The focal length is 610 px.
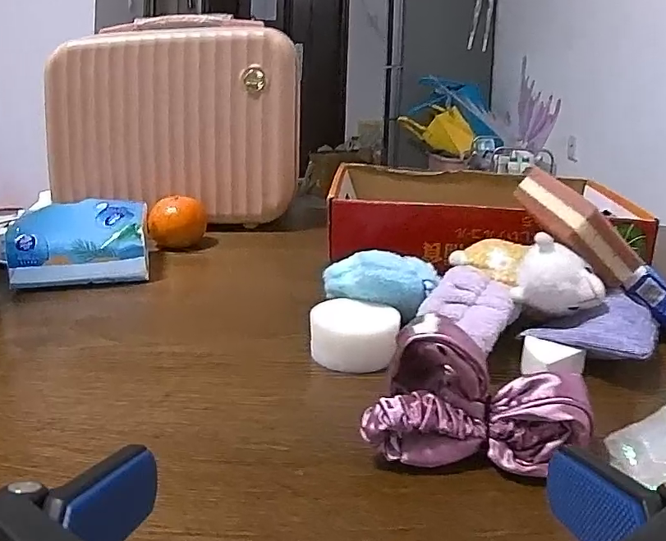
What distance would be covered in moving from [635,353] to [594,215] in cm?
9.9

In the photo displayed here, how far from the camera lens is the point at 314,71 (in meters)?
4.827

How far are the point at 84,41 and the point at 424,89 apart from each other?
2672 millimetres

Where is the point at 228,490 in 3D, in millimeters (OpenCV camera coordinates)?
(-51, 105, 280)

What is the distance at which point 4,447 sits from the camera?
29.8cm

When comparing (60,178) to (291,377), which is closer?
(291,377)

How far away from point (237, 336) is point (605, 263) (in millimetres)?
273

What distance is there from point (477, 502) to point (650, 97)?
5.115 feet

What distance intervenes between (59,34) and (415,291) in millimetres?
2808

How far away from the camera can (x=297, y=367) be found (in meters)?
0.405

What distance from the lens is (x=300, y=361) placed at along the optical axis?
412mm

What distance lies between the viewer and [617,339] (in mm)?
368

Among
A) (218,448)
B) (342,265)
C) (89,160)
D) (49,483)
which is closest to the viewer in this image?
(49,483)

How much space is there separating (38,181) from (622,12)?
8.763 feet

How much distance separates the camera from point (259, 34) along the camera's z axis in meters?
0.648

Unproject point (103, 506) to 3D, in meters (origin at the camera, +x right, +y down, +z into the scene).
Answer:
(-0.046, 0.046, 0.110)

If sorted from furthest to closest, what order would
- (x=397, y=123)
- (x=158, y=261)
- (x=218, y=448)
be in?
(x=397, y=123), (x=158, y=261), (x=218, y=448)

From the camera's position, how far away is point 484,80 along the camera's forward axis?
3146mm

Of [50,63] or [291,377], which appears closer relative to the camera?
[291,377]

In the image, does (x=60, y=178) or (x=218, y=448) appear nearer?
(x=218, y=448)

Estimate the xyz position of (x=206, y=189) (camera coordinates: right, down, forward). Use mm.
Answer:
(-147, -95, 699)

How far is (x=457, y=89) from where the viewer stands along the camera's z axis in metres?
2.810

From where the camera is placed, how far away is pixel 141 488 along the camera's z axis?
13.0cm
